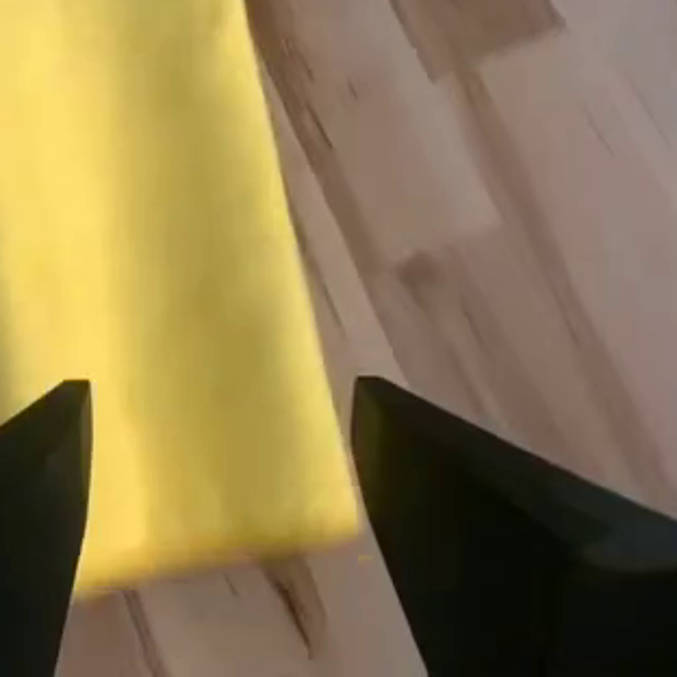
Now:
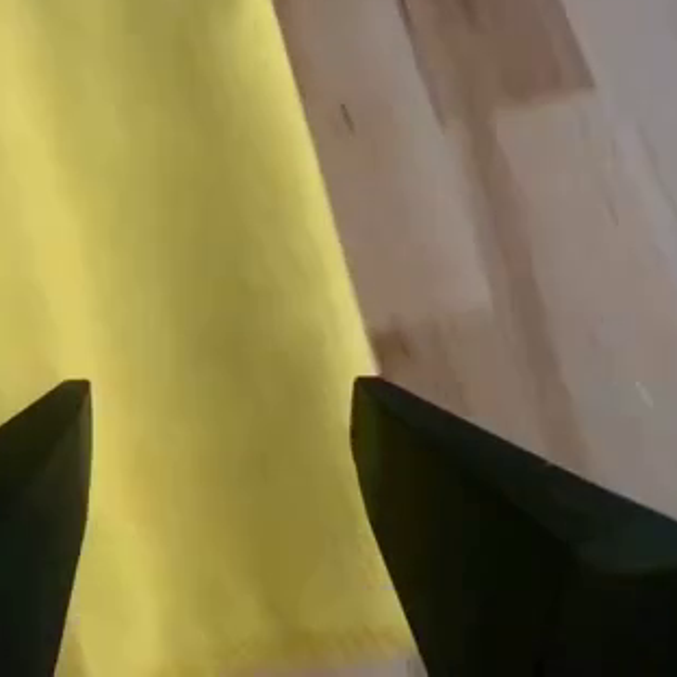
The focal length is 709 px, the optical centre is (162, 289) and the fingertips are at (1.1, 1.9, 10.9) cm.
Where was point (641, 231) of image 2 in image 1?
[626, 145]
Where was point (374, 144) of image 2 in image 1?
[378, 106]
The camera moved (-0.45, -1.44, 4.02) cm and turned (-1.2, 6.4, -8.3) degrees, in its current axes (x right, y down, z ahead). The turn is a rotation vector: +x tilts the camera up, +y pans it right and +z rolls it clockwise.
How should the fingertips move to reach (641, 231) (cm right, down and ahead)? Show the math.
Match in image 1: (626, 145)
Lens distortion: small
With the camera's turn undone = (626, 145) rotated by (1.2, -6.4, 8.3) degrees = (537, 198)
Shift in x = 537 - 641 = -104 px
Pixels from centre = 537 - 162 = 375 px
Depth = (focal length × move right - pixels from centre × move ahead) / shift = (709 × (-0.45) - 375 × 4.02) / (-104) = (-319.05 - 1507.5) / (-104) = -1826.55 / (-104) = 17.6 cm
Right of the camera = (x - centre x) × depth / focal length = (641 - 162) × 17.6 / 709 = 11.9 cm
Down from the camera = (y - centre y) × depth / focal length = (231 - 289) × 17.6 / 709 = -1.4 cm
Offset = (right, down, depth) - fingertips = (11.9, -1.4, 17.6) - (1.1, 1.9, 10.9) = (10.8, -3.3, 6.7) cm
If I closed now, would that point be between the fingertips? no
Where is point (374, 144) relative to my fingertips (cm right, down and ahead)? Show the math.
Match in image 1: (378, 106)
Lens distortion: small
With the camera's turn undone = (378, 106) rotated by (1.2, -6.4, 8.3) degrees = (319, 122)
Shift in x = 319 - 374 = -55 px
Pixels from centre = 319 - 162 = 157 px
Depth = (focal length × move right - pixels from centre × move ahead) / shift = (709 × (-0.45) - 157 × 4.02) / (-55) = (-319.05 - 631.14) / (-55) = -950.19 / (-55) = 17.3 cm
Right of the camera = (x - centre x) × depth / focal length = (374 - 162) × 17.3 / 709 = 5.2 cm
Down from the camera = (y - centre y) × depth / focal length = (144 - 289) × 17.3 / 709 = -3.5 cm
Offset = (right, down, depth) - fingertips = (5.2, -3.5, 17.3) - (1.1, 1.9, 10.9) = (4.1, -5.4, 6.4) cm
If I closed now, would that point be between the fingertips? no
